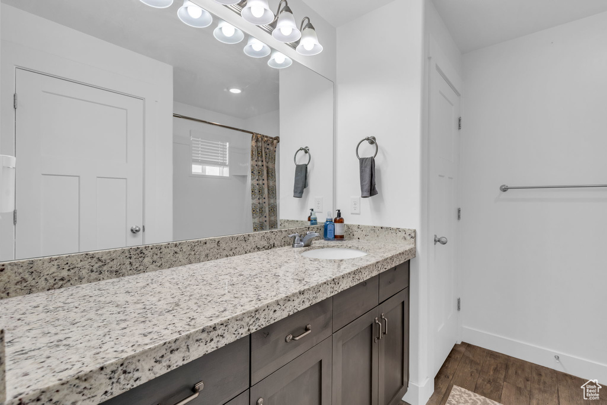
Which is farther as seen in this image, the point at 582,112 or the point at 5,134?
the point at 582,112

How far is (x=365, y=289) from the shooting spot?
1.18 meters

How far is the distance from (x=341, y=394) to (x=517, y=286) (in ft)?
5.98

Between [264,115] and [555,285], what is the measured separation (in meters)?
2.31

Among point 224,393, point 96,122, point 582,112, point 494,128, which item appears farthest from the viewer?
point 494,128

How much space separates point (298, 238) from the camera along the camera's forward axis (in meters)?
1.59

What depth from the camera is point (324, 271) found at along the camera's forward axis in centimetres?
103

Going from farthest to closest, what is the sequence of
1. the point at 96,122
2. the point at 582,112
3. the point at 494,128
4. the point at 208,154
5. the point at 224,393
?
the point at 494,128
the point at 582,112
the point at 208,154
the point at 96,122
the point at 224,393

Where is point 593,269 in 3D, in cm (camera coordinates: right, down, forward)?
(192, 44, 182)

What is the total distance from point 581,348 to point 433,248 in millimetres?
1264

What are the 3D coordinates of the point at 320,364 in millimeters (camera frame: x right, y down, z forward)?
(58, 555, 939)

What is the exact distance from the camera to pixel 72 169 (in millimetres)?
858

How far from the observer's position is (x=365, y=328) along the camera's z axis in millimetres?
1188

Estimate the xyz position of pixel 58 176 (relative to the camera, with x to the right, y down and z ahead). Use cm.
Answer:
(-74, -8, 84)

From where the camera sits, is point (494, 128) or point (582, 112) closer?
point (582, 112)

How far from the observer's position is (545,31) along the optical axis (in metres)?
1.97

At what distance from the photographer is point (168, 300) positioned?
2.37 feet

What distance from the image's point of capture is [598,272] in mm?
1806

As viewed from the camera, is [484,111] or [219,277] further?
[484,111]

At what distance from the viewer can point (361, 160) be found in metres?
1.77

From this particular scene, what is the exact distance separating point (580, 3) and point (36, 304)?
298 centimetres

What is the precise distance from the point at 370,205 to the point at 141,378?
1531 millimetres

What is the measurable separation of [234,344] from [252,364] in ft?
0.30
